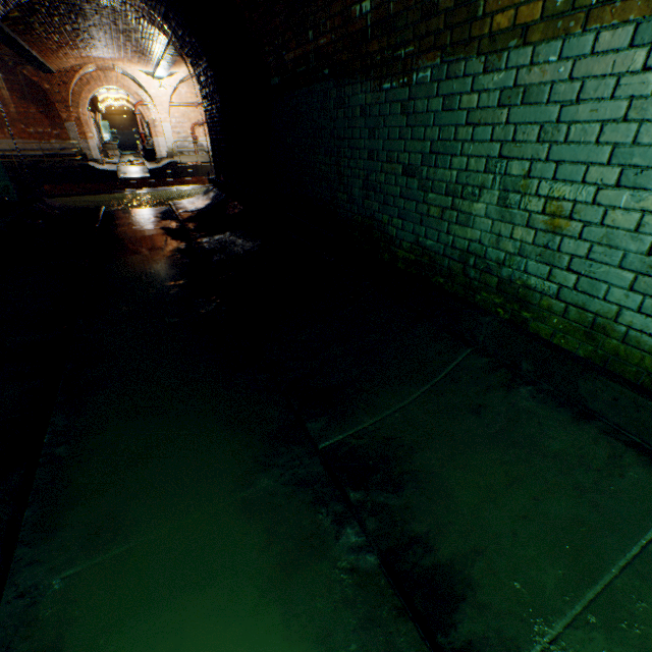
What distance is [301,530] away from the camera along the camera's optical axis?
5.85 ft

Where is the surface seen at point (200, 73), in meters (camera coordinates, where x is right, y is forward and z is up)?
(-3.14, 8.15, 6.30)

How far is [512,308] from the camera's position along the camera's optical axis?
7.45 feet

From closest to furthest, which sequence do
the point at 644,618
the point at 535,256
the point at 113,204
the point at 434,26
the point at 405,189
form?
the point at 644,618, the point at 535,256, the point at 434,26, the point at 405,189, the point at 113,204

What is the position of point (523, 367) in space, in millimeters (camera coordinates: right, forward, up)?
(1323, 2188, -277)

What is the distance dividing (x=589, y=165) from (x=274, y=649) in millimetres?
2718

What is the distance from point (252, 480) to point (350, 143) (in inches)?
130

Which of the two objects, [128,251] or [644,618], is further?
[128,251]

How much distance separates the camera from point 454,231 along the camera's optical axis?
100 inches

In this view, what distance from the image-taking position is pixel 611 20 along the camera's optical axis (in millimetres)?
1474

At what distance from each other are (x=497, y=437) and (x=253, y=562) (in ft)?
5.02

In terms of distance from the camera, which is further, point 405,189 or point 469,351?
point 405,189

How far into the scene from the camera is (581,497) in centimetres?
162

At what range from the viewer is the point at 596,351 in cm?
187

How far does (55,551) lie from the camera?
1696mm

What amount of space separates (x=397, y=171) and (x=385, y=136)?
0.35 m

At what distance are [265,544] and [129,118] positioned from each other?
181 ft

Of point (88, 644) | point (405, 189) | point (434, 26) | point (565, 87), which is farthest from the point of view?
point (405, 189)

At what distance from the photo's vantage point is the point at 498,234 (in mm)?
2229

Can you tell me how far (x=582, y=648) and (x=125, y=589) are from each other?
196 centimetres

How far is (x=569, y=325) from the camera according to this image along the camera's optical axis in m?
1.96

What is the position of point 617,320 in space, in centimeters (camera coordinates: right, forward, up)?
(156, 174, 3)

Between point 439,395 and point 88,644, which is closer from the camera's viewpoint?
point 88,644
